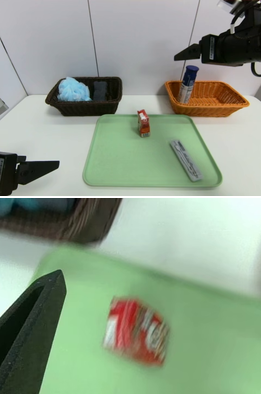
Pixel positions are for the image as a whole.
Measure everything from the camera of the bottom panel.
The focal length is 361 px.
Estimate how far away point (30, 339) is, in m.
0.090
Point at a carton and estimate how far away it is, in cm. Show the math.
Pixel: (134, 330)
Edges: (132, 359), (141, 302)
Size in pixels = √((141 - 132)² + (359 - 302)²) = 58 px
Real size ≈ 5.5 cm
Distance from the camera = focal length × real size / size in pixels = 361 × 5.5 / 58 = 34.2 cm
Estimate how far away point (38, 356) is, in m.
0.096
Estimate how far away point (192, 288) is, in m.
0.427
